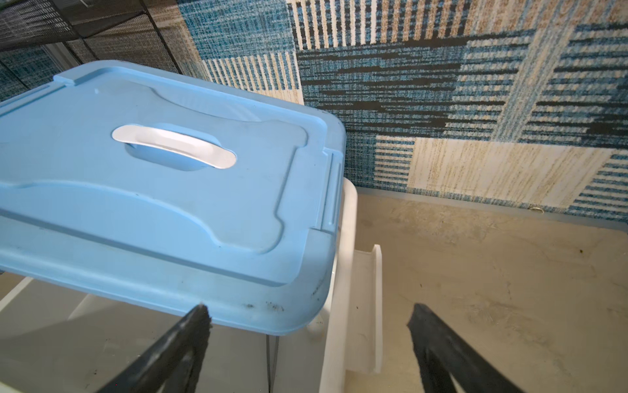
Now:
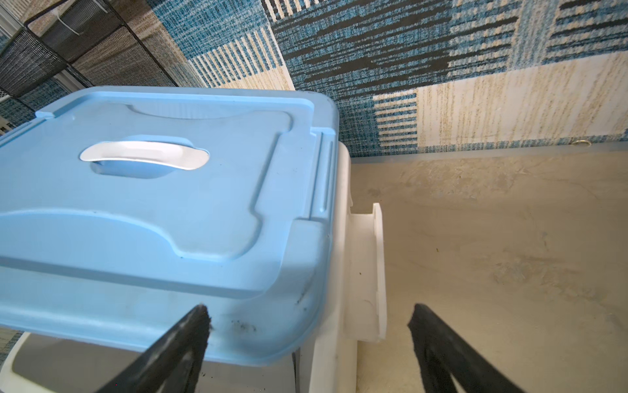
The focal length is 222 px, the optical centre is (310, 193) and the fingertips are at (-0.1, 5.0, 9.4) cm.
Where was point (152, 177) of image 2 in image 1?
[186, 170]
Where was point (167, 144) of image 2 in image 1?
[197, 140]
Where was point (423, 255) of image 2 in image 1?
[409, 289]
